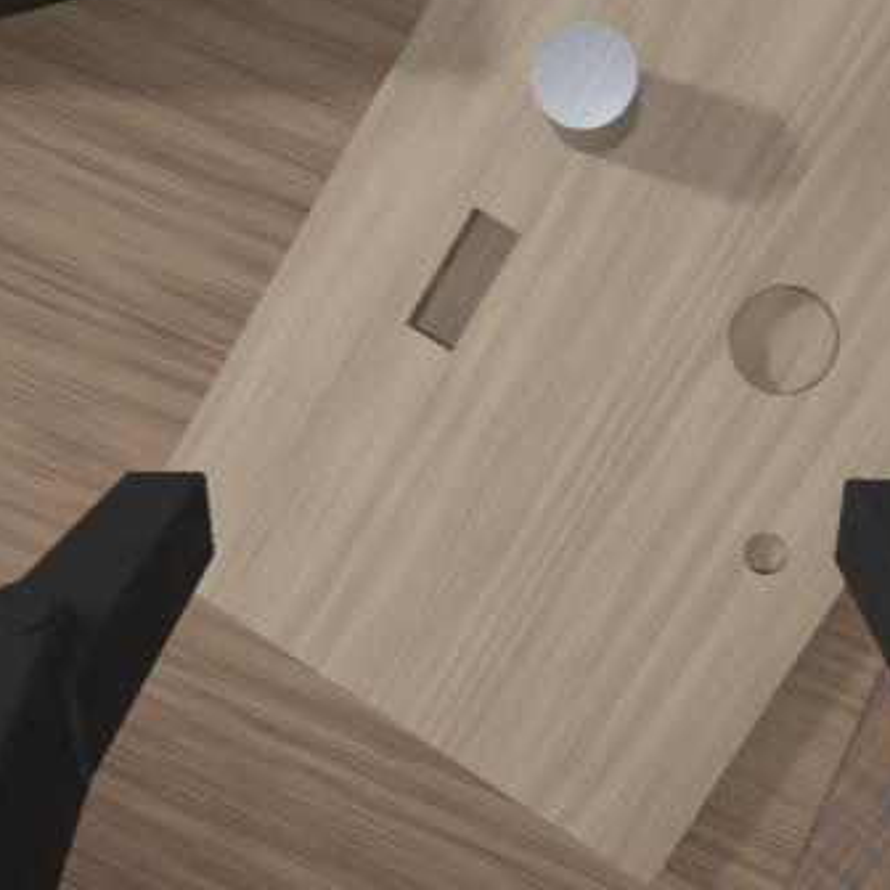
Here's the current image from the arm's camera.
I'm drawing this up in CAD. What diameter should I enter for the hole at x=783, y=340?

20 millimetres

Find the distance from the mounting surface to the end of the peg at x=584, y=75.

23 millimetres

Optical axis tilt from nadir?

13°

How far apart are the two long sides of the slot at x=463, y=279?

10 millimetres

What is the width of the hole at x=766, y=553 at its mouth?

8 millimetres

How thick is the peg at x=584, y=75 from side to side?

17 millimetres

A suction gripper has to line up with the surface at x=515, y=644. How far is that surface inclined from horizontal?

0°

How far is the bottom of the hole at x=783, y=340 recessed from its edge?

6 millimetres

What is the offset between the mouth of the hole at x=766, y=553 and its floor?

4 millimetres

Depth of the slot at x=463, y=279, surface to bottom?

9 millimetres

